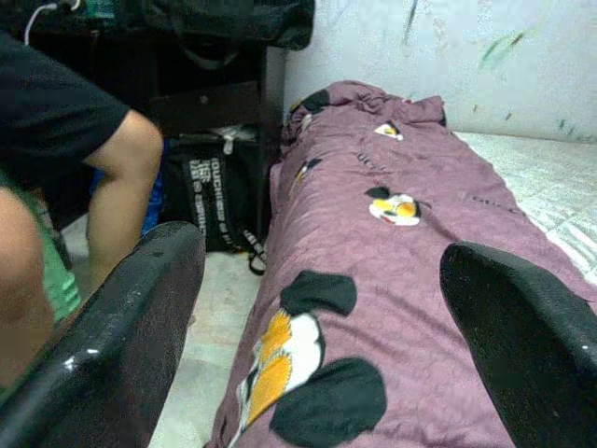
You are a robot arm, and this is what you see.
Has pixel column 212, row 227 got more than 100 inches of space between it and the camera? Nope.
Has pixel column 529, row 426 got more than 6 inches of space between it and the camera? Nope.
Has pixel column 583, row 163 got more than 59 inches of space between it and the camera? Nope.
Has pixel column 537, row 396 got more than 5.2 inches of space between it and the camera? Nope.
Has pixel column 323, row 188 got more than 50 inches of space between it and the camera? Nope.
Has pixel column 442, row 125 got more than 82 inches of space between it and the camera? Nope.
